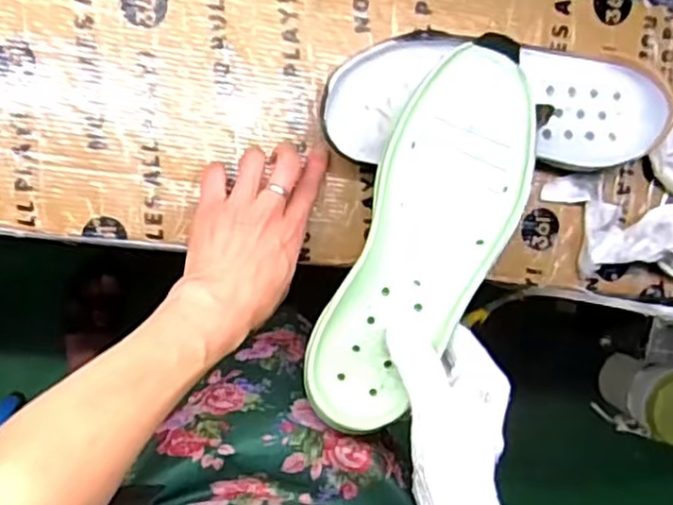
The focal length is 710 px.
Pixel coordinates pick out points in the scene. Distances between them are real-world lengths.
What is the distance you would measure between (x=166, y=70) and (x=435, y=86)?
20.4cm

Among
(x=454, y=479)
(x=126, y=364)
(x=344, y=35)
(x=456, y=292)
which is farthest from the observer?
(x=344, y=35)

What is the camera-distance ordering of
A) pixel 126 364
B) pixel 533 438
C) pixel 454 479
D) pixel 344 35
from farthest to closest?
1. pixel 533 438
2. pixel 344 35
3. pixel 454 479
4. pixel 126 364

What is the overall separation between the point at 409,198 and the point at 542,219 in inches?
6.67

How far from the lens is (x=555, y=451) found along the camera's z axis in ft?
4.872

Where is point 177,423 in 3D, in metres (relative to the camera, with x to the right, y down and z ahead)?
(-0.114, 0.124, 0.498)

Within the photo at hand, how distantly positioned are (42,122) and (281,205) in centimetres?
18.7

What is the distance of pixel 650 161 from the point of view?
0.595 metres

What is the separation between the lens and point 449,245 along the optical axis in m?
0.487

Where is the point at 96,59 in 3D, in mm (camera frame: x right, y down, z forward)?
(-173, -133, 551)

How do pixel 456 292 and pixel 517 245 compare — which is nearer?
pixel 456 292

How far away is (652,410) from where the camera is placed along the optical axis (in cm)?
67.2

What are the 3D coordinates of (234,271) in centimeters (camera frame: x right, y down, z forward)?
(-6.8, 1.6, 48.4)

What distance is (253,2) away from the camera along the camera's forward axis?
0.567 m

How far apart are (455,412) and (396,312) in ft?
0.256

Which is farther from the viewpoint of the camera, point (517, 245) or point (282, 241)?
point (517, 245)

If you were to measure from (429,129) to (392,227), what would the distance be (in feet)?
0.220

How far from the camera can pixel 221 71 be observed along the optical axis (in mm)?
565

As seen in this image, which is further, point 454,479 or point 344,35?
point 344,35

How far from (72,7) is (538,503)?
137.7 centimetres

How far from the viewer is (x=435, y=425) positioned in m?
0.445

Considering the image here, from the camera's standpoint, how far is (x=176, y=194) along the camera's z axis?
0.561m

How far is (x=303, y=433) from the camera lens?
1.611ft
